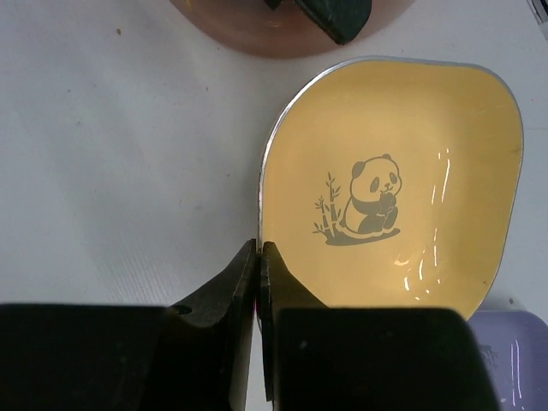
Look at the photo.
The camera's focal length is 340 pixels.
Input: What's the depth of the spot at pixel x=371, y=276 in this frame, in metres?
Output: Depth: 0.189 metres.
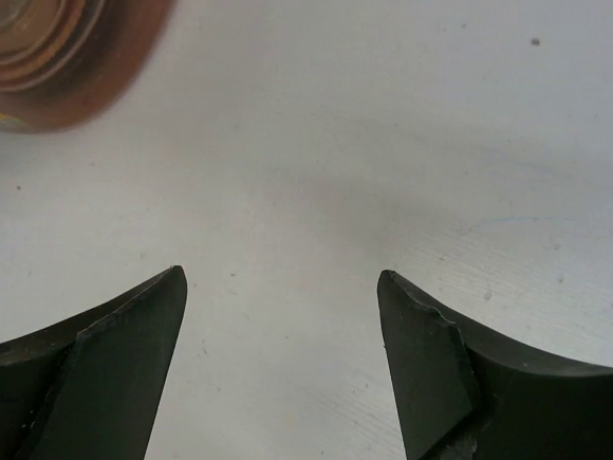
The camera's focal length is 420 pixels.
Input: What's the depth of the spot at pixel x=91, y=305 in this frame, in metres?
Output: Depth: 0.393 metres.
